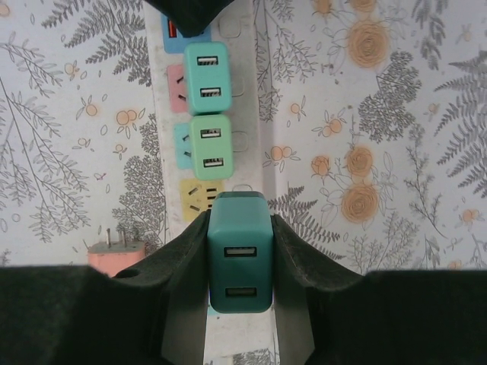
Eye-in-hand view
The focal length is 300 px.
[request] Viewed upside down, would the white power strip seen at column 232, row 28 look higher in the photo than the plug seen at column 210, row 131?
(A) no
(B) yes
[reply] A
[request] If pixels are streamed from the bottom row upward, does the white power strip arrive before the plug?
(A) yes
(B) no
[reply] B
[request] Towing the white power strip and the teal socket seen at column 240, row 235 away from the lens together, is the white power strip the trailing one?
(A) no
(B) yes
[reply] A
